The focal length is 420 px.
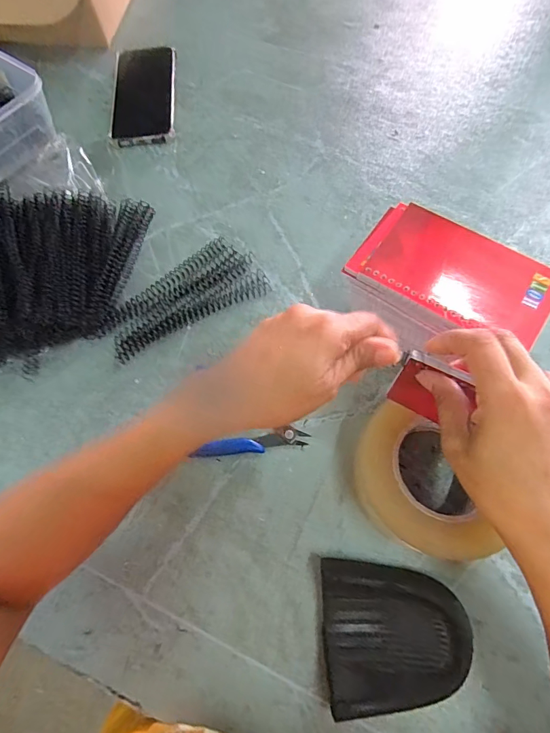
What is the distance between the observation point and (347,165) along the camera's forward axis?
0.506 meters

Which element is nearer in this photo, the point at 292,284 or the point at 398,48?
the point at 292,284

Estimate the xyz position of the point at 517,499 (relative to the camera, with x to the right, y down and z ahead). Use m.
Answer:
(0.125, 0.068, 0.215)

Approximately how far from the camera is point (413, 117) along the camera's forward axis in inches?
20.99

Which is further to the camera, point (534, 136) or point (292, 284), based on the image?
point (534, 136)

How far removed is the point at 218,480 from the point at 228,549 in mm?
58

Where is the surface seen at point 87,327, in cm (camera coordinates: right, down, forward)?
(-18.5, -3.8, 41.2)

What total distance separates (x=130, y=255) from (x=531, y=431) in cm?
41.4

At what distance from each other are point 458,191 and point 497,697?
482 millimetres

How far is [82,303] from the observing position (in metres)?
0.408

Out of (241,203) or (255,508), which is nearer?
(255,508)

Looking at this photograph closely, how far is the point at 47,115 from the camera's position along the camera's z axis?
52.5 centimetres

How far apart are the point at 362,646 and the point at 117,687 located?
192 millimetres

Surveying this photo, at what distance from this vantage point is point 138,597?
34.6cm

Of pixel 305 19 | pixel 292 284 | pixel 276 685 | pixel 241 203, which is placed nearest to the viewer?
pixel 276 685

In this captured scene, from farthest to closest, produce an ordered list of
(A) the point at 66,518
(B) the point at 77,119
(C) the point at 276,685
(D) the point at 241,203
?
(B) the point at 77,119, (D) the point at 241,203, (C) the point at 276,685, (A) the point at 66,518

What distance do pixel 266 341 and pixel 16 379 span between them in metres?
0.312

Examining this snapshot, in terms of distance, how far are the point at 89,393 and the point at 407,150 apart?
1.513 ft

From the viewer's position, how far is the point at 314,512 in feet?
1.176

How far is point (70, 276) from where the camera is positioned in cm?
41.6

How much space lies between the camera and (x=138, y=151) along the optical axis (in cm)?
53.5

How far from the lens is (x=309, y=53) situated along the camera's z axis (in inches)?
23.32

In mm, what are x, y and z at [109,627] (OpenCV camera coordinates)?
(-134, 212, 340)
